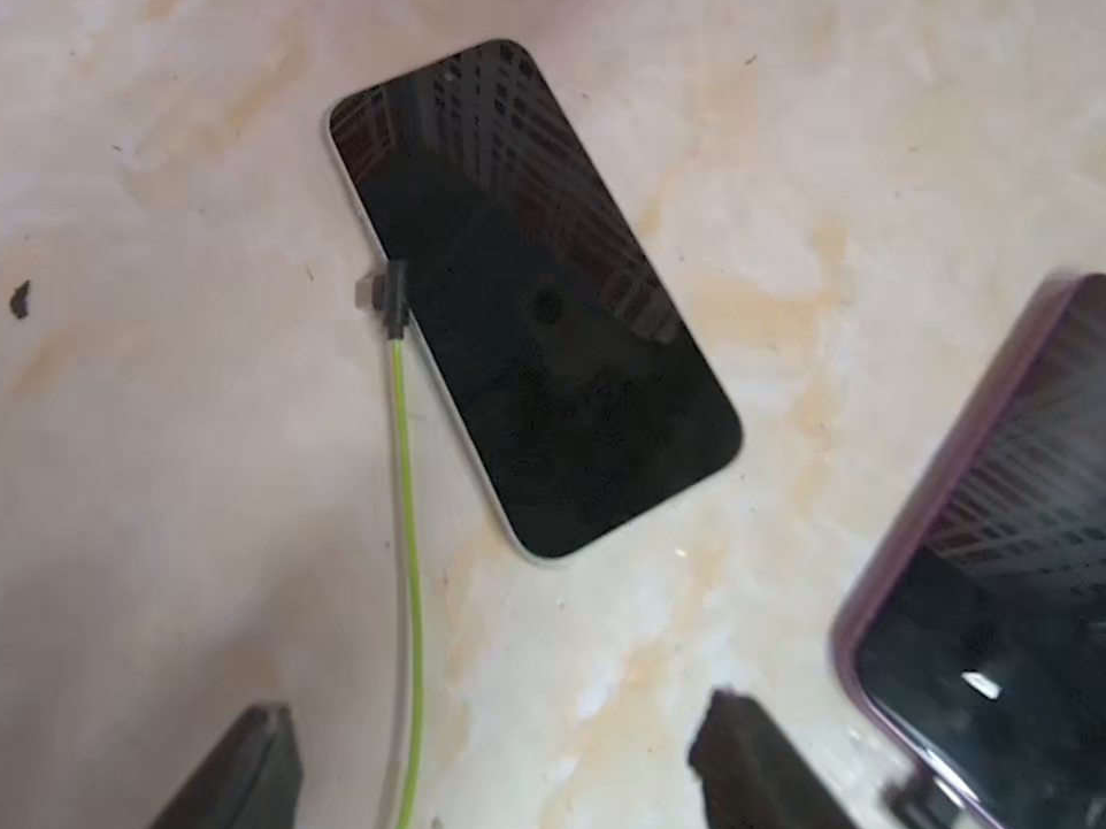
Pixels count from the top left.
the phone near x=585, y=389 end-to-end length: 5.7 inches
the phone near x=585, y=389 aperture needed: 2.7 inches
the phone near x=585, y=389 camera depth: 8.5 inches
